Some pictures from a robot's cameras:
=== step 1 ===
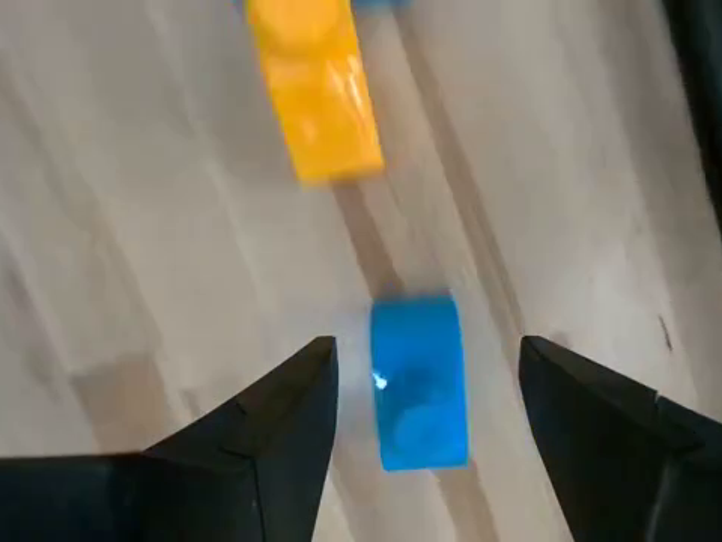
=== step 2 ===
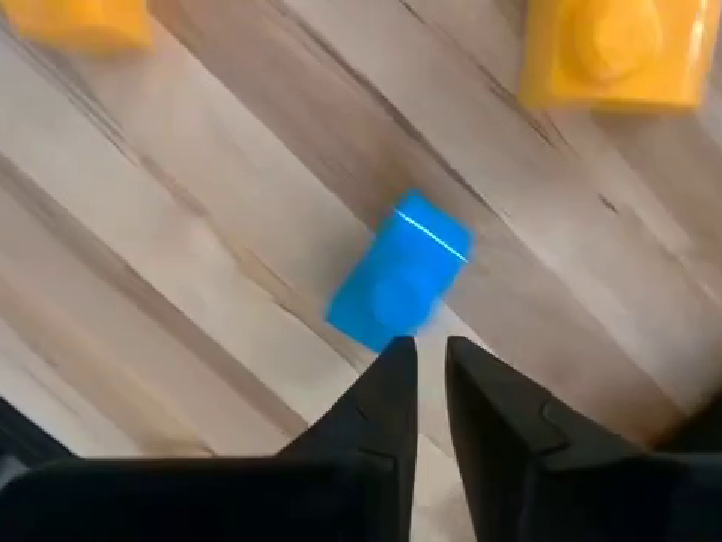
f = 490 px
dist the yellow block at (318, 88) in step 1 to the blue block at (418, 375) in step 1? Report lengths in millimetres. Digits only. 99
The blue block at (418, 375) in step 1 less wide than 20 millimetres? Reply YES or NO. NO
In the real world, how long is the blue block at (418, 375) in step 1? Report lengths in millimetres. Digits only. 60
